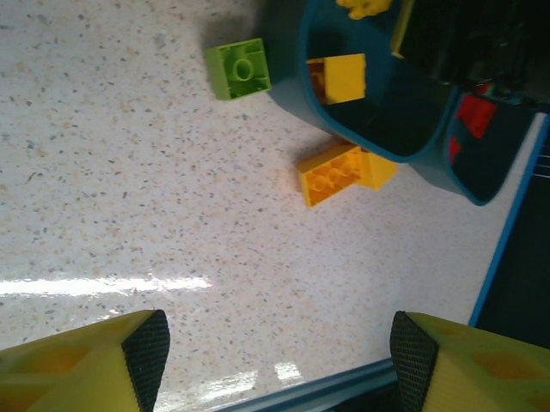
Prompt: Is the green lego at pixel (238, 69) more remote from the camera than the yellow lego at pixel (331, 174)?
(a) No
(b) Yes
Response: a

